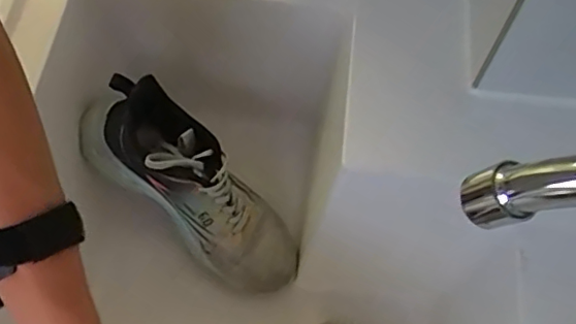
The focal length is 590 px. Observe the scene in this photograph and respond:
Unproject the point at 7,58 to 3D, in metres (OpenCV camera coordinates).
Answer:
(-0.152, -0.056, 0.318)

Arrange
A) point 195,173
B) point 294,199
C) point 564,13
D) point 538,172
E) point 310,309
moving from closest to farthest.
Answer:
1. point 538,172
2. point 564,13
3. point 195,173
4. point 310,309
5. point 294,199

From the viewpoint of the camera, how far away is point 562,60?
1.921 ft

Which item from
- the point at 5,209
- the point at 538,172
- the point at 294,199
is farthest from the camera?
the point at 294,199

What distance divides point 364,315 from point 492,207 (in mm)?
448

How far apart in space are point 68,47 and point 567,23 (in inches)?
19.17

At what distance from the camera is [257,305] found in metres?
0.683

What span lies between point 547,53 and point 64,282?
50.7 cm

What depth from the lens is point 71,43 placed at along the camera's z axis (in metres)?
0.610

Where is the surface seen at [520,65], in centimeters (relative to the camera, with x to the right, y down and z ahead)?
(25.3, -10.5, 63.7)

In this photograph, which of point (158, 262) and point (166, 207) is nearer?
point (166, 207)

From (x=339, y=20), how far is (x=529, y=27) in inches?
7.14

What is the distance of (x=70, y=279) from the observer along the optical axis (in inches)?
12.42

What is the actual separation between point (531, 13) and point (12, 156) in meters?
0.450

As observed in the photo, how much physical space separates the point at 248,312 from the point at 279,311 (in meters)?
0.038

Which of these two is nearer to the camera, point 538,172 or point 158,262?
point 538,172

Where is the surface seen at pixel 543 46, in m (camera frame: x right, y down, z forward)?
(0.256, -0.115, 0.588)

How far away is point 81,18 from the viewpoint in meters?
0.597

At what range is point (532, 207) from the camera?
216mm

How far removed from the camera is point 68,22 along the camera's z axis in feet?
1.983

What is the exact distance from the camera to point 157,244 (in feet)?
2.280

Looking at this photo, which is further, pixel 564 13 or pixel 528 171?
pixel 564 13

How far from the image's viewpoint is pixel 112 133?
1.974 ft
